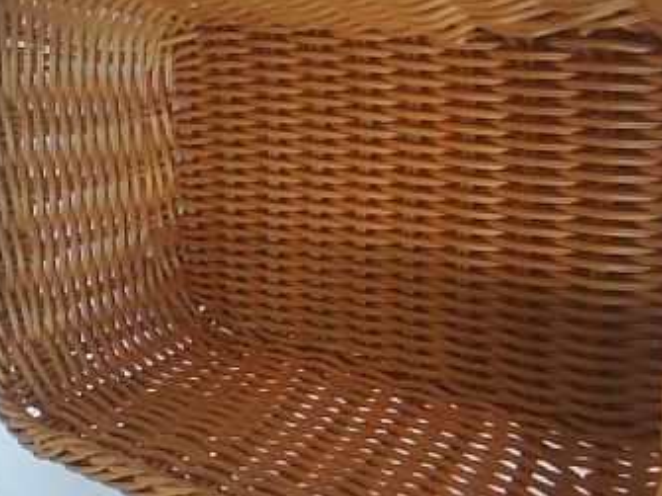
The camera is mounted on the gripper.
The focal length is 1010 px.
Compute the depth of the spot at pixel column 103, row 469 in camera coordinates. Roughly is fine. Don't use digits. thirty-four centimetres
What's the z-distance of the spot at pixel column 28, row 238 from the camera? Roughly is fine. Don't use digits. thirty-seven centimetres
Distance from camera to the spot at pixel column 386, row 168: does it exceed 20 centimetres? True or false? true
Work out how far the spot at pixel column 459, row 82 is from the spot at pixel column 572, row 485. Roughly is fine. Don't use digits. thirteen centimetres
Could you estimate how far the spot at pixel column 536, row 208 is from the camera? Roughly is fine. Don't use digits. thirty centimetres
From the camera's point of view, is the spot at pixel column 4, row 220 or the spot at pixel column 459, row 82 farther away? the spot at pixel column 4, row 220
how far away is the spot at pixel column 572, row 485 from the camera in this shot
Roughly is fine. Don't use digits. twenty-nine centimetres
